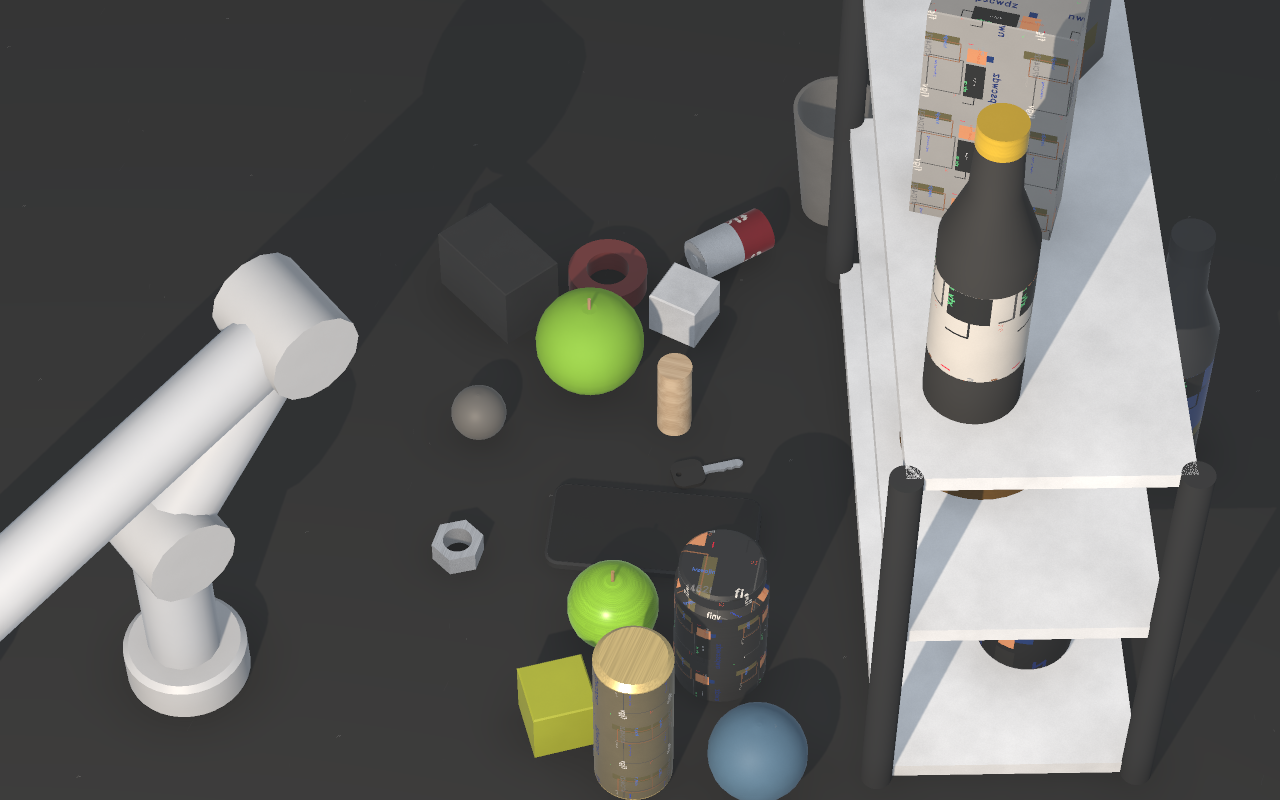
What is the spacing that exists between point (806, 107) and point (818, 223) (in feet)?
0.315

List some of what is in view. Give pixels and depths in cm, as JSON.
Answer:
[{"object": "cube", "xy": [556, 705], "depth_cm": 221.5}, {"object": "jar", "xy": [721, 615], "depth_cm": 218.8}]

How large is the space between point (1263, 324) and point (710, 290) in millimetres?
416

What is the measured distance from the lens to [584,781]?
2.230 metres

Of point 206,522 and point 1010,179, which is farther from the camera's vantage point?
point 206,522

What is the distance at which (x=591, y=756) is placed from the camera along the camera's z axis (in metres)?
2.243

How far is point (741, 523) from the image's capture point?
2.356m

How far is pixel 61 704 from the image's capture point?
2.269 meters

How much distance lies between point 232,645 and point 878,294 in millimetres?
501

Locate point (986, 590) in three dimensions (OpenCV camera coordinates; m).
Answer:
(0.221, 0.122, 2.122)

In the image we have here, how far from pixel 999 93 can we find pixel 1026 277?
0.152m

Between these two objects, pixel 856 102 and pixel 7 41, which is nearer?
pixel 856 102

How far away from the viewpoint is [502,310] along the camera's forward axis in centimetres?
244.6

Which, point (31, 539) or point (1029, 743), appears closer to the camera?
point (31, 539)

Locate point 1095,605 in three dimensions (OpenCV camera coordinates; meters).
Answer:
(0.290, 0.131, 2.115)

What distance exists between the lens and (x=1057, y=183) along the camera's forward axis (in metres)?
2.059

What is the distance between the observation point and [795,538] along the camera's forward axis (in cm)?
235.8

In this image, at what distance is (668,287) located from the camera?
2456mm
